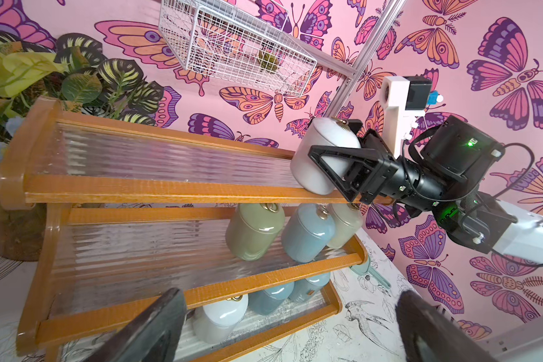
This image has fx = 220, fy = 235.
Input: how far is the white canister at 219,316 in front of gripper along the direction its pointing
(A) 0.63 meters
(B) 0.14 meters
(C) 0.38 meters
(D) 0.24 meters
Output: (B)
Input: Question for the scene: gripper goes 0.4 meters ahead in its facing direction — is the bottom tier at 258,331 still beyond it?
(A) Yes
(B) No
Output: (B)
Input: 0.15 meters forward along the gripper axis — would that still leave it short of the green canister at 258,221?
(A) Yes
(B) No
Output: (A)
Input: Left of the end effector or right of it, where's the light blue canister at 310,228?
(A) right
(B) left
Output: (A)
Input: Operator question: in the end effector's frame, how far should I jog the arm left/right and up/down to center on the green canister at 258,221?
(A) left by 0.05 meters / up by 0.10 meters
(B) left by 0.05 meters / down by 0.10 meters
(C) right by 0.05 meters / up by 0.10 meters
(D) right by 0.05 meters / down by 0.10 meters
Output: (B)
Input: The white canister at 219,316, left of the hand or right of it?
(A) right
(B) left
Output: (B)
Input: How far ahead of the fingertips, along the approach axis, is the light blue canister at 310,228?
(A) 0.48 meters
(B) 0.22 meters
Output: (B)
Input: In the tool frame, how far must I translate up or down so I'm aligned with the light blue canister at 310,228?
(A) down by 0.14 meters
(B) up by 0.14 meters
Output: (A)
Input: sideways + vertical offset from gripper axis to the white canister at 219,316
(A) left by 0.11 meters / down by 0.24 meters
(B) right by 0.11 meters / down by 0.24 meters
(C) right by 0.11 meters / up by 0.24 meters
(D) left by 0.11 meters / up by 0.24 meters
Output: (A)
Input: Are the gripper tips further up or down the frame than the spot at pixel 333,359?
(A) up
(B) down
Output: (A)
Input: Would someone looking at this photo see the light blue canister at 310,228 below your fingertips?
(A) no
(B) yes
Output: (A)
